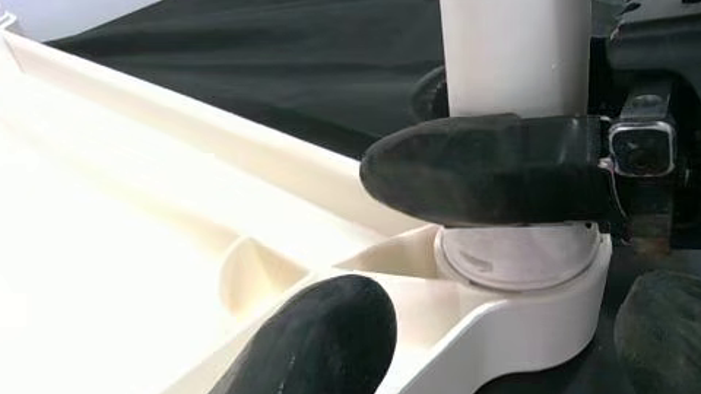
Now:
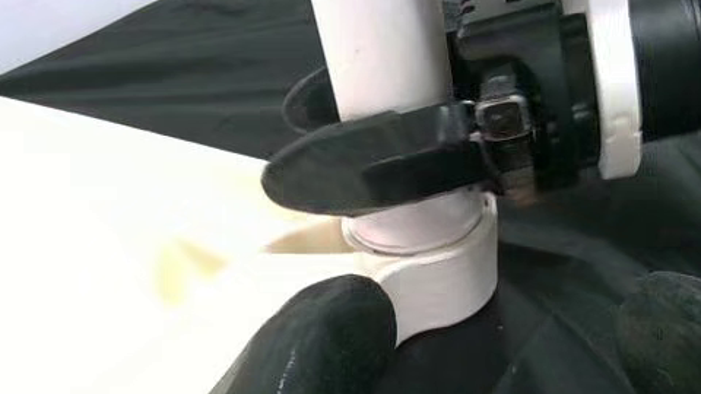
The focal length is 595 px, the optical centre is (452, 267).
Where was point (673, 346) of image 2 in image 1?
on the gripper
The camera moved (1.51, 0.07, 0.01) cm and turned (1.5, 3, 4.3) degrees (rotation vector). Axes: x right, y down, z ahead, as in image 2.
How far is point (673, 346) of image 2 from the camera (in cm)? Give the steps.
Match in image 1: it moves with the camera, so can't triangulate
Estimated depth ~ 7.9 cm
